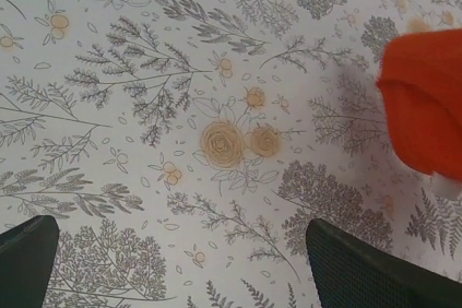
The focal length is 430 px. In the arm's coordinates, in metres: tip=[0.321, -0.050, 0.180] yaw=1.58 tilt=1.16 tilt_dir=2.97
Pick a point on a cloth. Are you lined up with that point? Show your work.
Cloth: at (461, 92)
Where the gripper would land if lowered vertically: (90, 254)
Gap right in the picture ≈ 0.246 m
Gap up in the picture ≈ 0.121 m
Picture right, in the arm's axes = (cos(yaw), sin(yaw)) = (cos(1.58), sin(1.58)) = (-0.009, 1.000)
Picture up, in the arm's axes = (-sin(yaw), cos(yaw)) = (-1.000, -0.009)
Move = gap right * picture right + gap up * picture up = 0.246 * (-0.009, 1.000) + 0.121 * (-1.000, -0.009) = (-0.123, 0.245) m
Target = tip + move = (0.321, -0.050) + (-0.123, 0.245) = (0.198, 0.195) m
Distance to move = sqrt((-0.123)^2 + 0.245^2) = 0.274 m
Lined up (within 0.02 m)? 0.274 >= 0.02, so no
